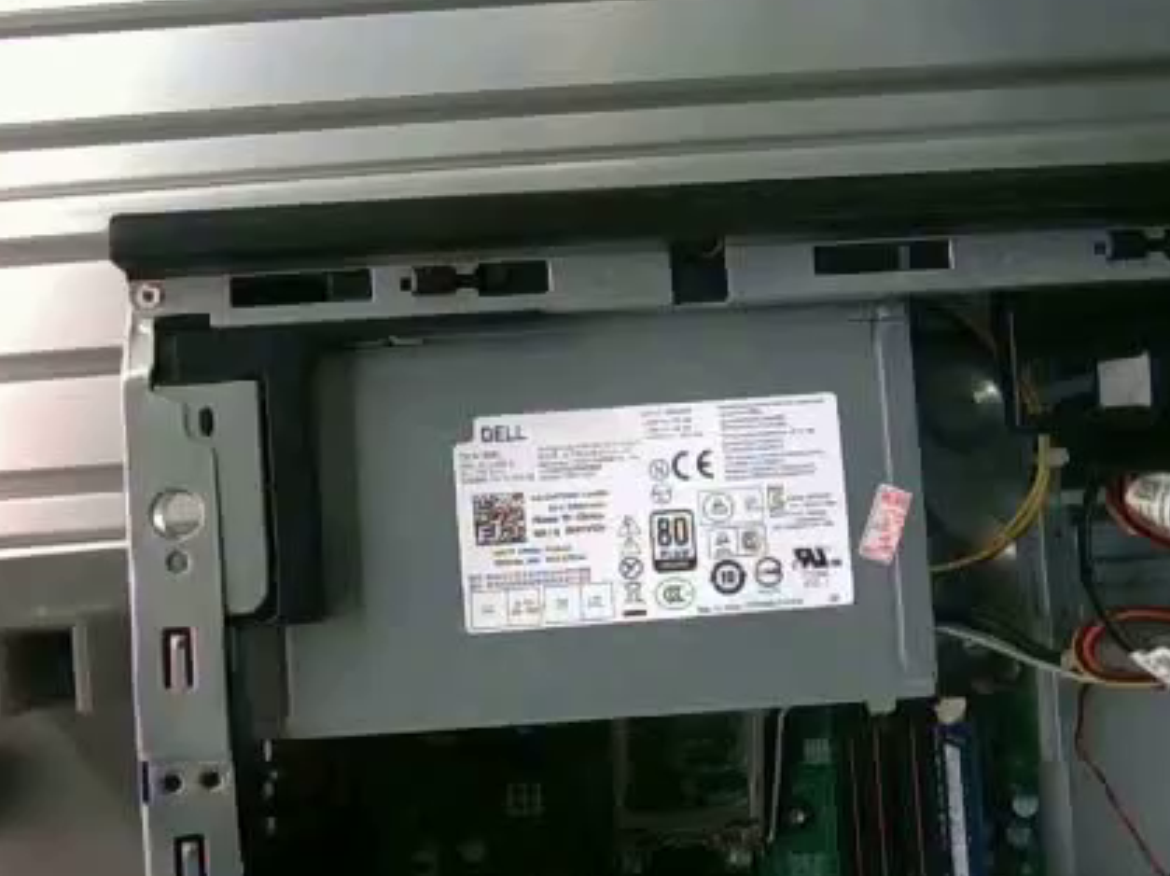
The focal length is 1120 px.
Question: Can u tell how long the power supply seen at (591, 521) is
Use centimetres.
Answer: 11.2

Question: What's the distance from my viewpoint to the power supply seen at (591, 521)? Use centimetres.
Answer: 22.0

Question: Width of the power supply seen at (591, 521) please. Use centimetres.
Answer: 8.0

